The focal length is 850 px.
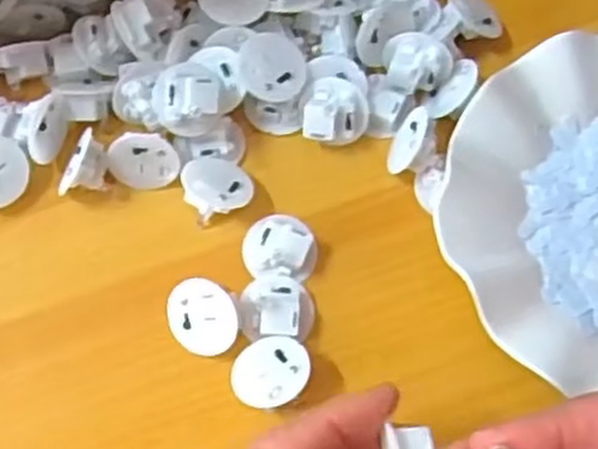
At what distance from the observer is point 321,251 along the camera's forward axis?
394mm

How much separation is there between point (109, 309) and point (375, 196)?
0.439 feet

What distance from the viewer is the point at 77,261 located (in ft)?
1.247

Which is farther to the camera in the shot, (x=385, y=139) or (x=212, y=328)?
(x=385, y=139)

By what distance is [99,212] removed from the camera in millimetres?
389

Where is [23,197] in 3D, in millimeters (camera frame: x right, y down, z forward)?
(-128, -12, 385)

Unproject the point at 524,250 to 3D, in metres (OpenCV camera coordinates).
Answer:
(0.100, 0.011, 0.395)

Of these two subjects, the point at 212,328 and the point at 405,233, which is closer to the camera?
the point at 212,328

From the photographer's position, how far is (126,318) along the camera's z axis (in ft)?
1.225

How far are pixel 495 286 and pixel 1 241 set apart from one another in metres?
0.220

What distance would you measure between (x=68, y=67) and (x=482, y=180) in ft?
0.658

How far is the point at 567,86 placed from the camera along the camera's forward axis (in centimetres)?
41.6

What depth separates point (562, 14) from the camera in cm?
45.5

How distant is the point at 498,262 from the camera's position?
0.387 metres

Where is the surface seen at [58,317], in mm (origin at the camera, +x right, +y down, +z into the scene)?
(-107, 41, 371)

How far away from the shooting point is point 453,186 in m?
0.383

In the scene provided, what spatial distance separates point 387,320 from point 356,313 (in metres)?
0.014

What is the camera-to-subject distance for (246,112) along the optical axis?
40.7 cm

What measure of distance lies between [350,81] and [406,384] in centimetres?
13.8

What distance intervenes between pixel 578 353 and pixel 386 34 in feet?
0.544
